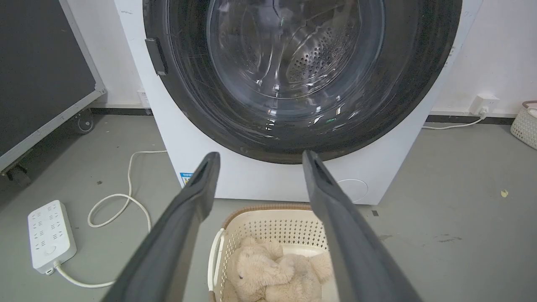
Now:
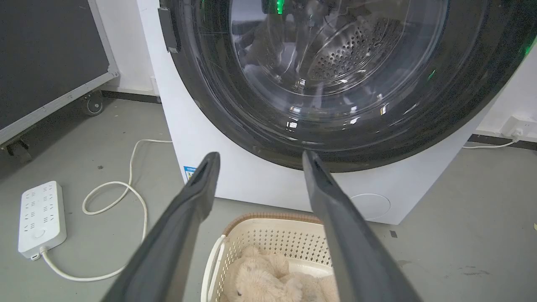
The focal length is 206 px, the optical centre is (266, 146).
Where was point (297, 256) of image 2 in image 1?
[290, 241]
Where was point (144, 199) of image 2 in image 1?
[145, 207]
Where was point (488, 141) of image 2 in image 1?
[458, 120]
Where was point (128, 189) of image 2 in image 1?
[129, 200]
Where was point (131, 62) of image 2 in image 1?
[117, 79]
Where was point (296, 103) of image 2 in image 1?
[274, 106]
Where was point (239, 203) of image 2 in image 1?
[235, 201]
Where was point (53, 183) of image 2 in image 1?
[57, 202]
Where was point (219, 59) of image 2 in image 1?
[202, 76]
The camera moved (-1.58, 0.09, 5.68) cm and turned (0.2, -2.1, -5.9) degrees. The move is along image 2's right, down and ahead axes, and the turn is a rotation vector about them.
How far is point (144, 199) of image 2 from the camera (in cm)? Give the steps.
Match in image 1: (145, 207)
Lens distortion: small
With the camera's turn undone = (145, 207) rotated by (-0.2, 2.1, 5.9) degrees = (149, 194)
Disparity in x = 149 - 144 = 5 px, too small to triangulate
Depth by eye ~ 61.4 cm
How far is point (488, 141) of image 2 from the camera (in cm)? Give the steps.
Match in image 1: (458, 120)
Lens distortion: too large to triangulate
Depth by eye ~ 88.8 cm
